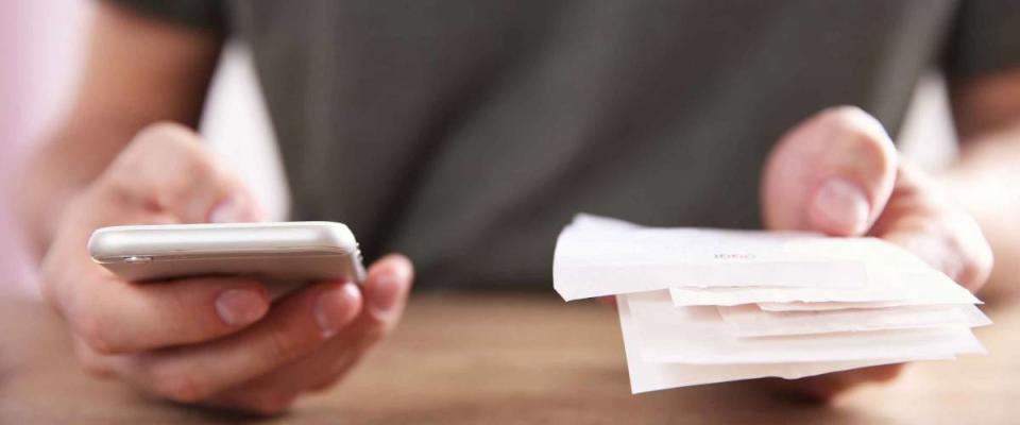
**Question:** dist the smartphone @ 231,251 to the spot at 940,324?
**Answer:** 17.5 cm

**Question:** Say the depth of the smartphone @ 231,251.
**Answer:** 28.1 cm

**Question:** How far is the spot at 132,292 from the spot at 221,236?
**Answer:** 6.8 cm

